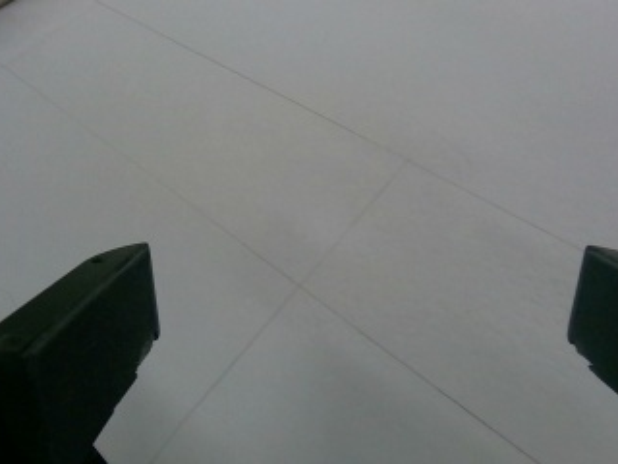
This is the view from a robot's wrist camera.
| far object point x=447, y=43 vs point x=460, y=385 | point x=447, y=43 |
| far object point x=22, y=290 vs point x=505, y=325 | point x=22, y=290 |
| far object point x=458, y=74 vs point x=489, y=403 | point x=458, y=74 |
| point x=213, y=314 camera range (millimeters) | 202 |
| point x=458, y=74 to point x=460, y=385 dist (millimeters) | 187 |
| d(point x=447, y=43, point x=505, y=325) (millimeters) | 190 |
